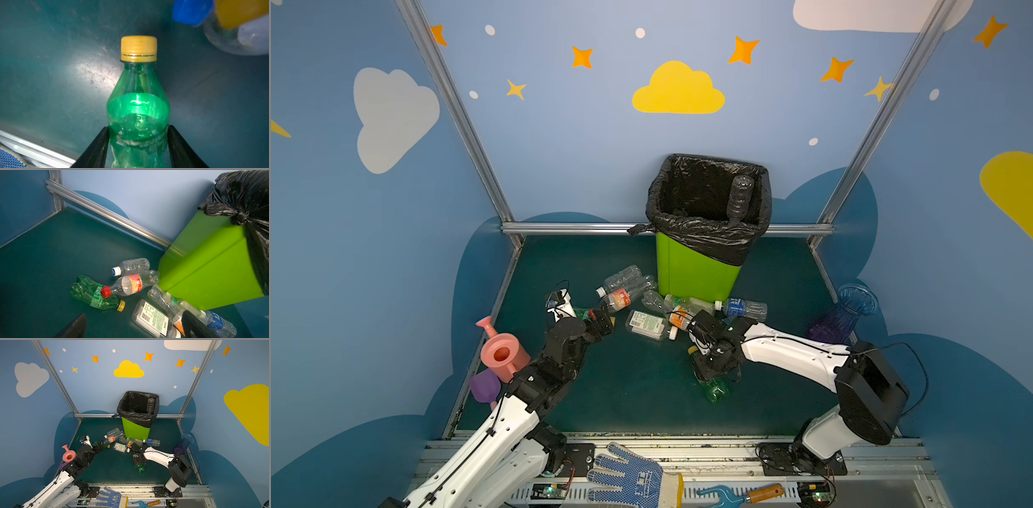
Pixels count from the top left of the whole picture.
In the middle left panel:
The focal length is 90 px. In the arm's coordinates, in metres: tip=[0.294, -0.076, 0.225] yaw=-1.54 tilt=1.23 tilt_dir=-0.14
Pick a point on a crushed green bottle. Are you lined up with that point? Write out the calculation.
Crushed green bottle: pixel (93, 293)
Spot straight below the gripper: (97, 336)
Gap right in the image ≈ -0.036 m
Gap up in the image ≈ 0.079 m
Image right, in the arm's axes = (cos(yaw), sin(yaw)) = (cos(-1.54), sin(-1.54)) = (0.031, -1.000)
Image up, in the arm's axes = (-sin(yaw), cos(yaw)) = (1.000, 0.031)
Move = gap right · image right + gap up · image up = -0.036 · (0.031, -1.000) + 0.079 · (1.000, 0.031) = (0.078, 0.038) m
Target = tip + move = (0.294, -0.076) + (0.078, 0.038) = (0.372, -0.038) m
Length of the move = √(0.078² + 0.038²) = 0.087 m
Lined up (within 0.02 m)? 0.087 ≥ 0.02, so no
